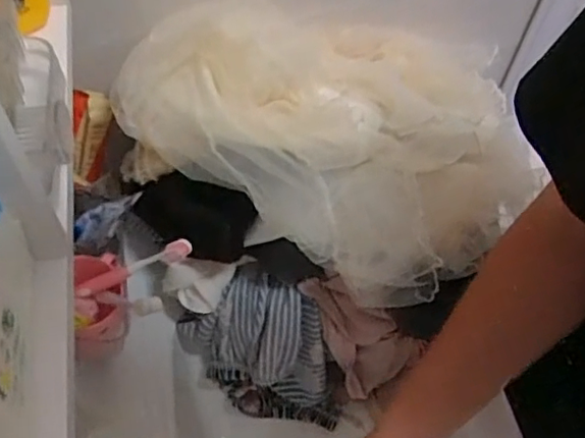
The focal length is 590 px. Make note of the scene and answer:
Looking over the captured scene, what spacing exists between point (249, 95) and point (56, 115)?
0.196m

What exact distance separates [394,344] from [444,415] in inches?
6.06

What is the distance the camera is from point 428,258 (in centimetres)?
55.3

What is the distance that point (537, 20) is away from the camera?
0.661 metres

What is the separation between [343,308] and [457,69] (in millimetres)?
282

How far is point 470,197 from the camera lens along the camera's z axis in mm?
550

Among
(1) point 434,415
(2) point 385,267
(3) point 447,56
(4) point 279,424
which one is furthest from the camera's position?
(4) point 279,424

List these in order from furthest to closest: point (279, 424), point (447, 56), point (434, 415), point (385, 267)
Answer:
point (279, 424) → point (447, 56) → point (385, 267) → point (434, 415)

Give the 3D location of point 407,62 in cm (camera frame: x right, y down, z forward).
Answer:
(12.1, -16.5, 62.7)

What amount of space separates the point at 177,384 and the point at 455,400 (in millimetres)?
364

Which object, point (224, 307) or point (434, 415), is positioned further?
point (224, 307)

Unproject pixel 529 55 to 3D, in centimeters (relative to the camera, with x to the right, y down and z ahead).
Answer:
(27.5, -19.0, 69.0)

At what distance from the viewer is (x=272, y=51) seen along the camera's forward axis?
53.0 centimetres

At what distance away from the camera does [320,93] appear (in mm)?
542

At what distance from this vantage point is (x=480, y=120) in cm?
62.0

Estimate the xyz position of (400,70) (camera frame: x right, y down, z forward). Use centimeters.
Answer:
(11.3, -15.6, 62.5)

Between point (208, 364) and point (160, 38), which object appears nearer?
point (160, 38)

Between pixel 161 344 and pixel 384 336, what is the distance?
0.862ft

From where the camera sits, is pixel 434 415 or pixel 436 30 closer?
pixel 434 415

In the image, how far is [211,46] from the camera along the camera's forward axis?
525 mm

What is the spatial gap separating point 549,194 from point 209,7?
0.329 meters

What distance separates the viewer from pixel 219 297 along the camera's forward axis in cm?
65.4

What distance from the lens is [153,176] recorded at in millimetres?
589
